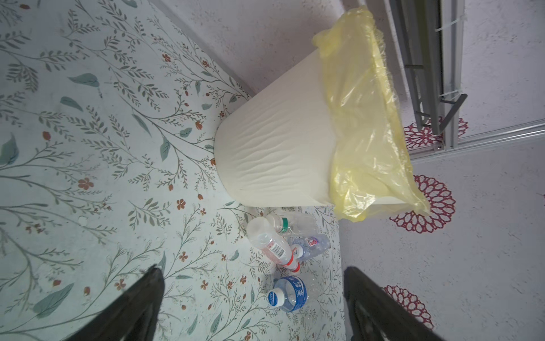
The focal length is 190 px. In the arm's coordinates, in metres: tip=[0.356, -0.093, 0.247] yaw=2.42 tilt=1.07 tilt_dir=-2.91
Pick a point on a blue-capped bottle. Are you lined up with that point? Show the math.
Blue-capped bottle: pixel (294, 293)
Where the gripper would land if lowered vertically: (120, 255)
Offset right in the picture ≈ 0.323 m
Offset up in the picture ≈ -0.087 m
Picture right, in the arm's axes = (cos(yaw), sin(yaw)) = (cos(2.42), sin(2.42)) = (-0.751, 0.661)
Picture up, in the arm's axes = (-sin(yaw), cos(yaw)) = (-0.661, -0.751)
Move = offset right · picture right + offset up · picture up = 0.323 · (-0.751, 0.661) + (-0.087) · (-0.661, -0.751) = (-0.185, 0.279) m
Goal = tip + move = (0.356, -0.093) + (-0.185, 0.279) = (0.171, 0.186) m
Distance to move = √((-0.185)² + 0.279²) = 0.335 m
Lined up (within 0.02 m)? 0.335 ≥ 0.02, so no
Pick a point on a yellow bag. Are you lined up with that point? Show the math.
Yellow bag: pixel (371, 167)
Where the gripper would land if lowered vertically: (120, 255)
Offset right in the picture ≈ 0.157 m
Offset up in the picture ≈ 0.086 m
Picture right, in the arm's axes = (cos(yaw), sin(yaw)) = (cos(2.42), sin(2.42)) = (-0.751, 0.661)
Picture up, in the arm's axes = (-sin(yaw), cos(yaw)) = (-0.661, -0.751)
Move = offset right · picture right + offset up · picture up = 0.157 · (-0.751, 0.661) + 0.086 · (-0.661, -0.751) = (-0.175, 0.039) m
Goal = tip + move = (0.356, -0.093) + (-0.175, 0.039) = (0.181, -0.054) m
Distance to move = √((-0.175)² + 0.039²) = 0.179 m
Lined up (within 0.02 m)? 0.179 ≥ 0.02, so no
